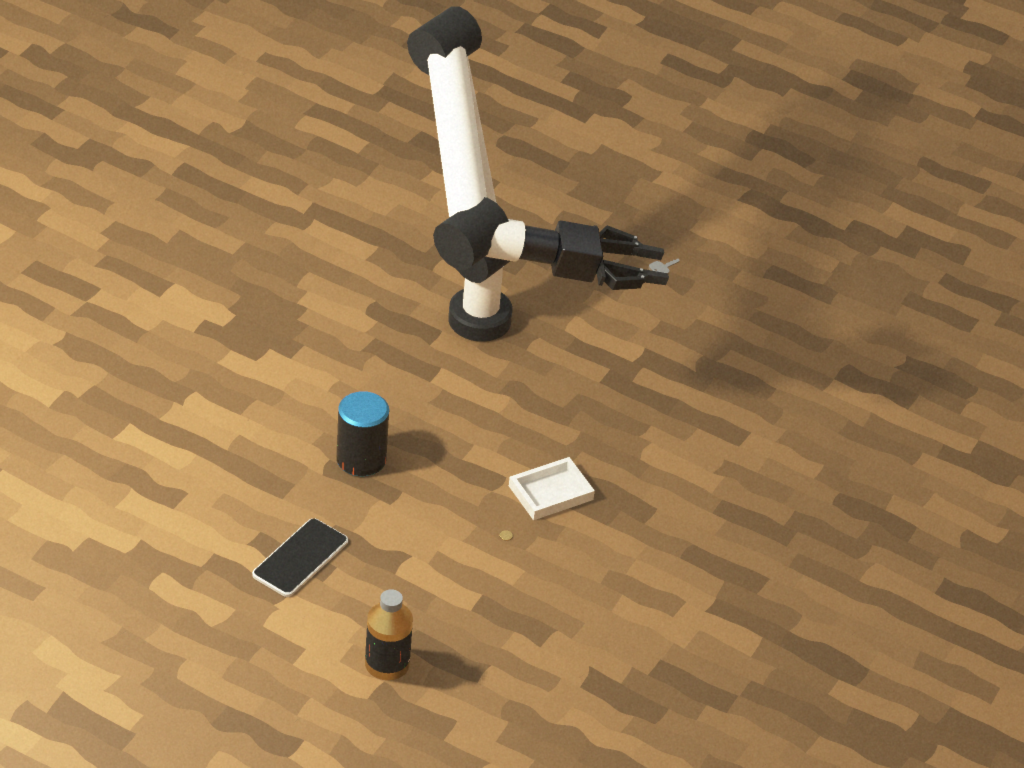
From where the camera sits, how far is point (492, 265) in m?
4.37

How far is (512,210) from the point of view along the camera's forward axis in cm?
470.9

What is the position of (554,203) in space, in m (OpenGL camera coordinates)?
(0.070, 0.296, -4.730)

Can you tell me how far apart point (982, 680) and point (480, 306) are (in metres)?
0.97

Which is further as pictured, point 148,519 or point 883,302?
point 883,302

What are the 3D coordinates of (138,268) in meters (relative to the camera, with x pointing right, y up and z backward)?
(-0.588, 0.182, -4.540)

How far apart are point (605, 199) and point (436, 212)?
283mm

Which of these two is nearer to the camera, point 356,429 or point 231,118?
point 356,429

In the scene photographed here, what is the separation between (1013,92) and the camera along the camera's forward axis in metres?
5.04

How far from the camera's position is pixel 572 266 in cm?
409.9

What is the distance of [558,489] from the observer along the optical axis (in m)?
4.25

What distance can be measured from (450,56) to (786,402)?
0.76m

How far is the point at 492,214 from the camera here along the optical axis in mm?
4067

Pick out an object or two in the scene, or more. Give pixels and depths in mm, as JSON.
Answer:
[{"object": "tray", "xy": [551, 488], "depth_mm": 4251}, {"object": "bottle", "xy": [388, 637], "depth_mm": 3903}]

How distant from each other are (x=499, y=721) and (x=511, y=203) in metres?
1.10

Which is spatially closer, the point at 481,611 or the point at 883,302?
the point at 481,611

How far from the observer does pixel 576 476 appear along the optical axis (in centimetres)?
425.7

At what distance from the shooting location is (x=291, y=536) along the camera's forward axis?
4.14 metres
